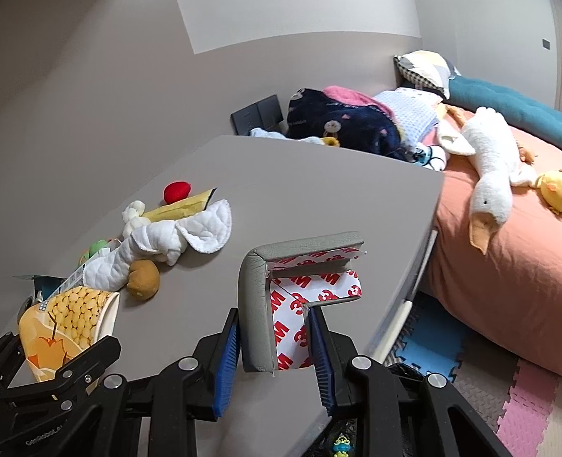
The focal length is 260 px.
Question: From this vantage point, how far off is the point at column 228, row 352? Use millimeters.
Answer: 83 millimeters

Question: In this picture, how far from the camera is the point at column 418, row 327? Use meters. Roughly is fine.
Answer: 0.84 meters

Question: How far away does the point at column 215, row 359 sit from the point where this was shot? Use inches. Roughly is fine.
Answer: 3 inches

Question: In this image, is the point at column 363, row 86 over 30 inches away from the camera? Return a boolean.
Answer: true

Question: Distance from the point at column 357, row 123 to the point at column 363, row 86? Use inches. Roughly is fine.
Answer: 29 inches

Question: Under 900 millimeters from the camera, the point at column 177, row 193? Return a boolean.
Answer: true

